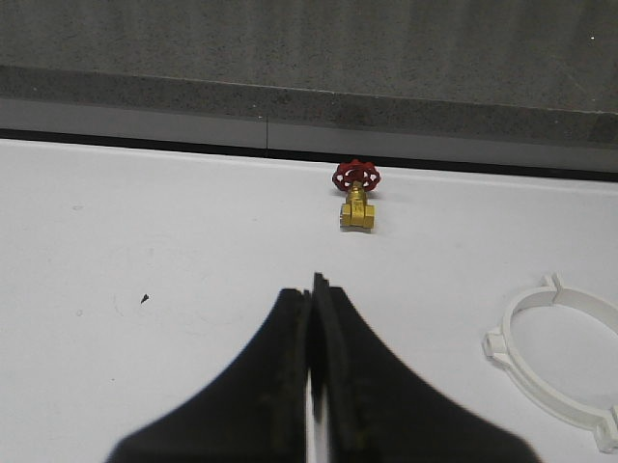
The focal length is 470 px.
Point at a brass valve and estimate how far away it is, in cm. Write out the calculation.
Position in the image: (357, 177)
Edge pixels: (352, 226), (357, 160)
Apparent size = √((357 − 352)² + (226 − 160)²) = 66 px
Physical size ≈ 7.2 cm
Distance from the camera = focal length × physical size / apparent size = 470 × 7.2 / 66 = 51.3 cm
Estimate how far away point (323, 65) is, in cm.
57.8
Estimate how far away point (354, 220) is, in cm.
48.7
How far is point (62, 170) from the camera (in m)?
0.54
